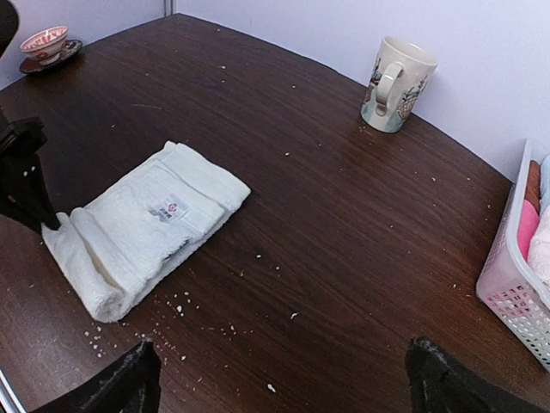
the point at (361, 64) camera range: 51 centimetres.
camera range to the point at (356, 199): 34 centimetres.
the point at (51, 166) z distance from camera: 30 centimetres.
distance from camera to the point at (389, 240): 32 centimetres.
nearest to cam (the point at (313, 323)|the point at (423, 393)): The point at (423, 393).
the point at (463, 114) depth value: 44 centimetres.
